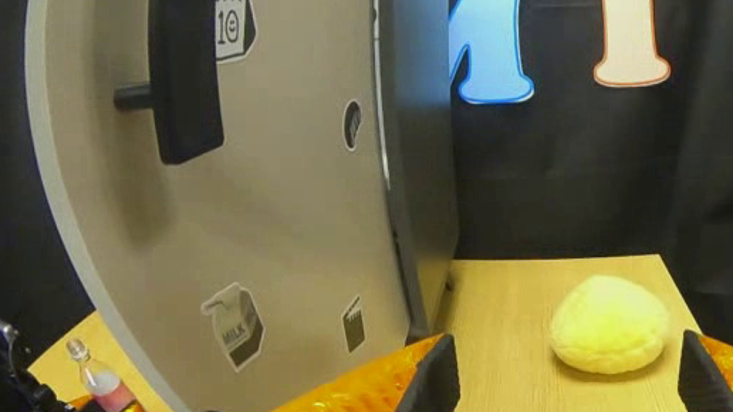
<question>So how far away from us is the surface at [732, 98] in this picture? Tell me briefly.</question>
<answer>The camera is separated from the surface at [732, 98] by 647 millimetres.</answer>
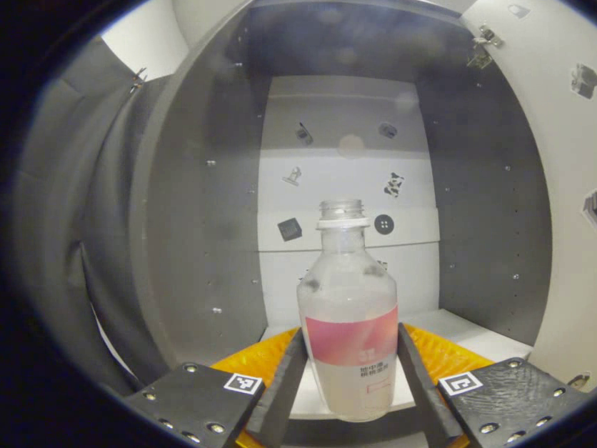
<question>So how far away from us is the surface at [519, 236] in this picture? Tell me briefly.</question>
<answer>The camera is separated from the surface at [519, 236] by 184 millimetres.</answer>
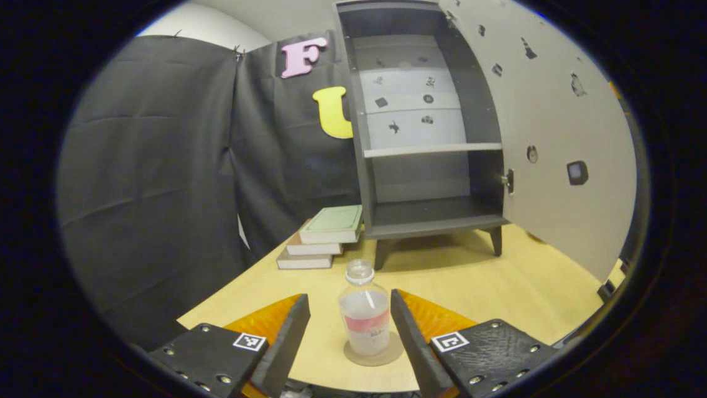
<question>So how far away from us is the surface at [461, 247] in this picture? Tell me briefly.</question>
<answer>The camera is separated from the surface at [461, 247] by 531 millimetres.</answer>
